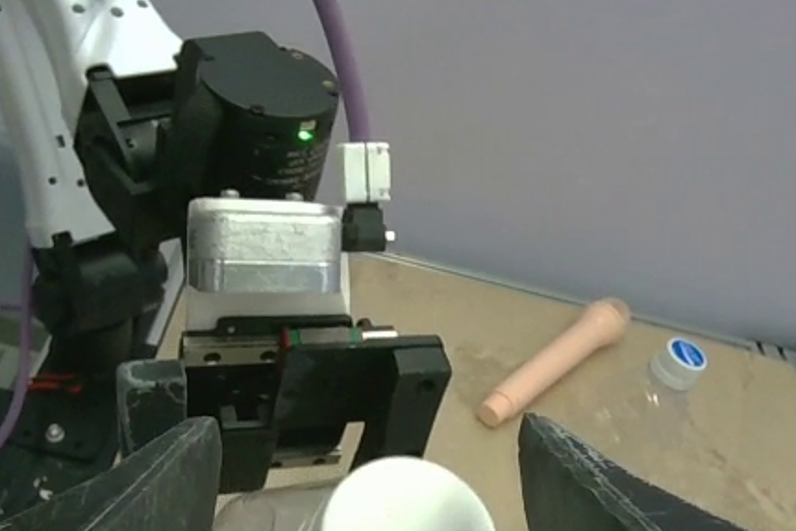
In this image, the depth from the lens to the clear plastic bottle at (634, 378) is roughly 778 millimeters.
